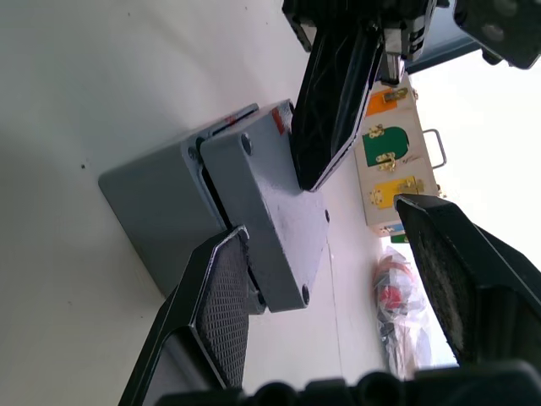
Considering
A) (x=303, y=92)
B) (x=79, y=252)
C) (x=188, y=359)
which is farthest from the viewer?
(x=303, y=92)

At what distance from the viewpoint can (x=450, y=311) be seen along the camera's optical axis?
0.069m

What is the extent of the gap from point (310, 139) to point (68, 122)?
0.291ft

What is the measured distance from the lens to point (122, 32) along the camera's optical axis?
0.133 metres

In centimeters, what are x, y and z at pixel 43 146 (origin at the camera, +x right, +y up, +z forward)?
(-6.6, 1.6, 9.5)

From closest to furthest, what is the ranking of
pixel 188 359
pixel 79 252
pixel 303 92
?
pixel 188 359
pixel 79 252
pixel 303 92

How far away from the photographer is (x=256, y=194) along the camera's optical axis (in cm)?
10.4

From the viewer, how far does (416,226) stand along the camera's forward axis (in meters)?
0.086

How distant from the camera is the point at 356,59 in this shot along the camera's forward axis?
13.6 cm

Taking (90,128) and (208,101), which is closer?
(90,128)

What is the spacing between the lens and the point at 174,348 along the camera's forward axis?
6.1 cm

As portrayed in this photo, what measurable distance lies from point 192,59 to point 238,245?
0.120 meters

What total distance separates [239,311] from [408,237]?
5.2 centimetres

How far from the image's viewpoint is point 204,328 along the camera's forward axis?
6.5cm

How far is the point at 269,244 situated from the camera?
0.110 metres

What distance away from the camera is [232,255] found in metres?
0.094

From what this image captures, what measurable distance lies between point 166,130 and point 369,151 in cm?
49.2

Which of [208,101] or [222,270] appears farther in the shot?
[208,101]

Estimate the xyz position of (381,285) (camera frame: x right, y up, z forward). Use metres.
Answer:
(0.170, -0.131, 0.517)

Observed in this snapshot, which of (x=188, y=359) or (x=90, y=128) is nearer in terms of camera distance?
(x=188, y=359)

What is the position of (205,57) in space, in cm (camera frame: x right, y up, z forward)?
(-3.8, 8.3, 19.0)

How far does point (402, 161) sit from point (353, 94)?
460mm

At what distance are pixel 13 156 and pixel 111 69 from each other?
54mm
